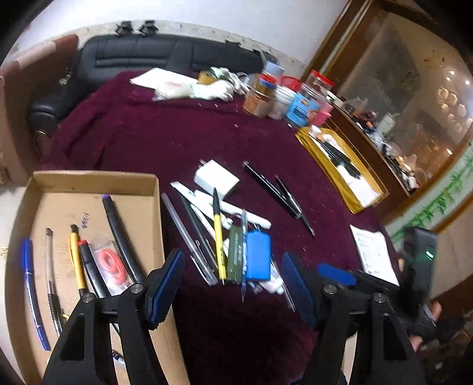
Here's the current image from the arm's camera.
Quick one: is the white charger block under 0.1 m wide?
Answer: Yep.
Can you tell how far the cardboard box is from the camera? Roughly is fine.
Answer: Around 0.18 m.
